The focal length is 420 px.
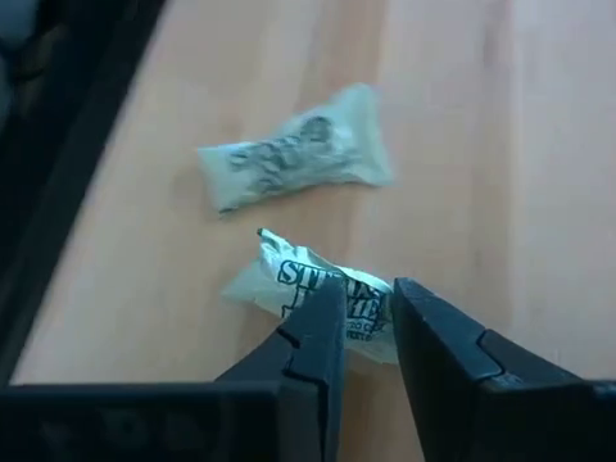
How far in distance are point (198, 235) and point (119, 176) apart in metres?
0.042

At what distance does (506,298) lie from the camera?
0.103 m

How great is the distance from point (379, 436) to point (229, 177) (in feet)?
0.273

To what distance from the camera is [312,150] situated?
0.125m

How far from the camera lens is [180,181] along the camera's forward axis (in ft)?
0.473

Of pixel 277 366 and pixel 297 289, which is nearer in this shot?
pixel 277 366

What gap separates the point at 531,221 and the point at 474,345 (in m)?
0.055

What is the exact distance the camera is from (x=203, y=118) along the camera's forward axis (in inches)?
6.01

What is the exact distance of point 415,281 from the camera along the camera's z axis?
0.104 m

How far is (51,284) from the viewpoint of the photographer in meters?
0.142

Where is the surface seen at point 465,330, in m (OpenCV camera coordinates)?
(0.029, 0.018, 0.075)

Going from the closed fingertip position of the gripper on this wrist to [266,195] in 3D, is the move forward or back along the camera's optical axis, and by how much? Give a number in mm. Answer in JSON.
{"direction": "forward", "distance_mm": 21}

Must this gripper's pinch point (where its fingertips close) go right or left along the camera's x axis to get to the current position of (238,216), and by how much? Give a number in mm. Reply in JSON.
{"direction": "left", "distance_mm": 40}

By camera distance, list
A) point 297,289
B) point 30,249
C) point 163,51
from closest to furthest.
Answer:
1. point 297,289
2. point 30,249
3. point 163,51

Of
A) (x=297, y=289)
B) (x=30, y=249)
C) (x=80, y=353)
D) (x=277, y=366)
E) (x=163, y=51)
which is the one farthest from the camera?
(x=163, y=51)

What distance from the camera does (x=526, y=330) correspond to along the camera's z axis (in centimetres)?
9.9

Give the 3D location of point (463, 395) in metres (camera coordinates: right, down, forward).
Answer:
(0.025, 0.026, 0.065)

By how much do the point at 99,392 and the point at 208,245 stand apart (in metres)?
0.098

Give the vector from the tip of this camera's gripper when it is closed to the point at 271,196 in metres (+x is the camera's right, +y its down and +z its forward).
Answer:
(-0.030, -0.029, 0.023)

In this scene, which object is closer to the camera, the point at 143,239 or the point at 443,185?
the point at 443,185

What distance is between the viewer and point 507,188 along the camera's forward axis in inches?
4.47

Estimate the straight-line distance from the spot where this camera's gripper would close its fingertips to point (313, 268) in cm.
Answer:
1.9

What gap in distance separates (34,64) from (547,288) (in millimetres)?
532

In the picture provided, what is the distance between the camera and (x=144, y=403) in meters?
0.035

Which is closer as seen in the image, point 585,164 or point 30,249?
point 585,164

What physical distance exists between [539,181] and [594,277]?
0.029 meters

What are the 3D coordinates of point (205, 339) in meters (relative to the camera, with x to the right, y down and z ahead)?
(-0.028, 0.030, 0.120)
